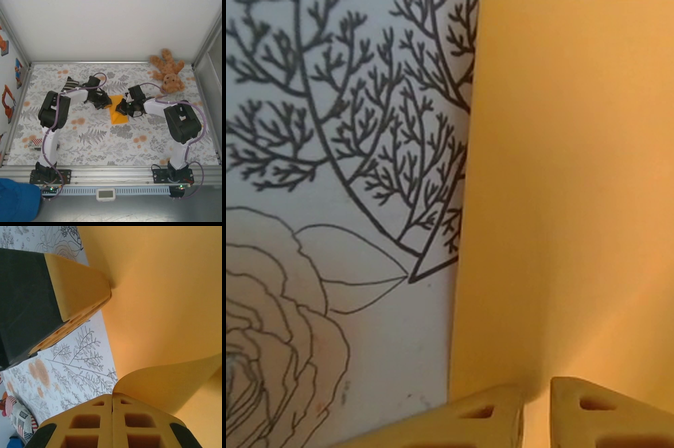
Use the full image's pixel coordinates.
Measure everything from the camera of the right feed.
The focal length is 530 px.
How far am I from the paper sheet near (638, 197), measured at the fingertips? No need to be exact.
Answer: about 4 cm
